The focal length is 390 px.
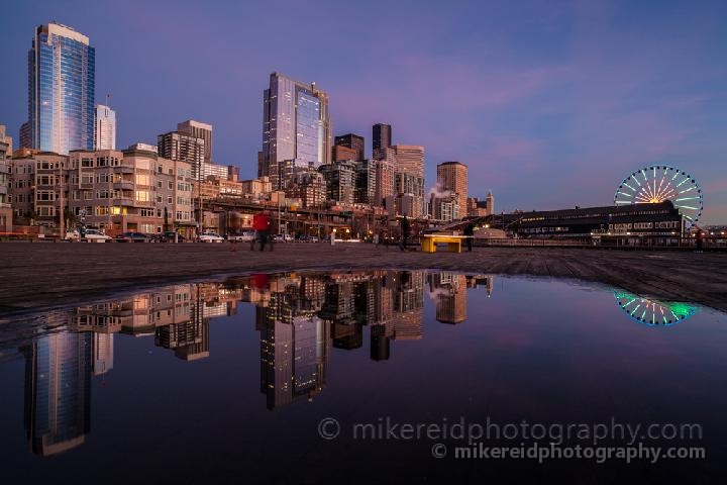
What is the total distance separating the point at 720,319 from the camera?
6.19 meters

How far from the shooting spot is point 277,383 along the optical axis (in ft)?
11.1

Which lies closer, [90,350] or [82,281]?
[90,350]

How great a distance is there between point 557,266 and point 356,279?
12492 millimetres

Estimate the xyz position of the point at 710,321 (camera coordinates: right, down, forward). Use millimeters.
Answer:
(5322, 1216, 6031)

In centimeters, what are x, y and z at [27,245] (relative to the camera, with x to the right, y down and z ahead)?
(-3670, 28, 4297)

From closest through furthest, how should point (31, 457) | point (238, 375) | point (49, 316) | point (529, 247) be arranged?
1. point (31, 457)
2. point (238, 375)
3. point (49, 316)
4. point (529, 247)

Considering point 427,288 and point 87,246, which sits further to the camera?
point 87,246

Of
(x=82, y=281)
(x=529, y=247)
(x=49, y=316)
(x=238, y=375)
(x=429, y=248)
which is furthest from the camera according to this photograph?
(x=529, y=247)

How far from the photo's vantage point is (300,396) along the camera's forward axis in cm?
310

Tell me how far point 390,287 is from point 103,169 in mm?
88838

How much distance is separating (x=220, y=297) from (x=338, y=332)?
3.85 meters

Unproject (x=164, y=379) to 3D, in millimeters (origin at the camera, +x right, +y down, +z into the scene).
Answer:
(-1715, 1177, 3381)

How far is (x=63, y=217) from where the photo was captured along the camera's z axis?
75.2 meters

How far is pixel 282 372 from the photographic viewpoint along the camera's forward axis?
365cm

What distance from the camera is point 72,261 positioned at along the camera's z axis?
17828 mm

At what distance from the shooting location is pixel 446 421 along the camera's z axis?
8.71 feet

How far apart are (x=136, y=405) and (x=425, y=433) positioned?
2.05 metres

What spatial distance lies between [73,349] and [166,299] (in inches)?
135

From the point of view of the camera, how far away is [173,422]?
2.54 m

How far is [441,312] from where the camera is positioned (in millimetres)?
6859

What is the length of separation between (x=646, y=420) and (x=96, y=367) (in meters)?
4.54

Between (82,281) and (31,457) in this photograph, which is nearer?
(31,457)
